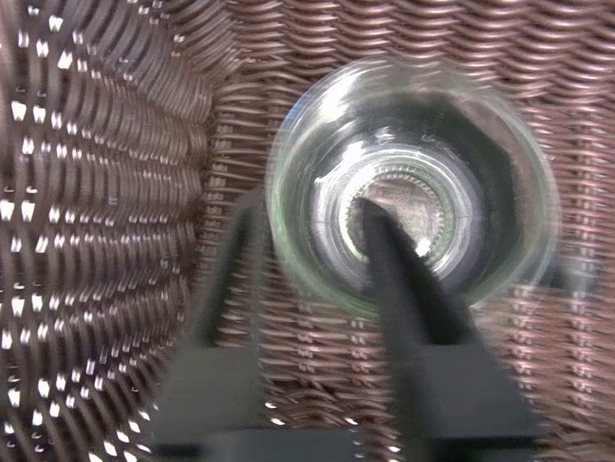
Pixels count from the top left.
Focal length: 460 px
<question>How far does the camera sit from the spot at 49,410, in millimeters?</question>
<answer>117</answer>
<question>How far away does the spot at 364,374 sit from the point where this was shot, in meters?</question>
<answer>0.185</answer>
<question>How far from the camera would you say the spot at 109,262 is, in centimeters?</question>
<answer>14.1</answer>
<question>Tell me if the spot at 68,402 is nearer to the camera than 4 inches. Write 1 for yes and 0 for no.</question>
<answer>0</answer>
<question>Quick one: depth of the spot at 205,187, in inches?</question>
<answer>7.5</answer>
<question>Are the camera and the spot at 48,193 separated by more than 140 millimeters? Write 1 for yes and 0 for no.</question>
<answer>0</answer>
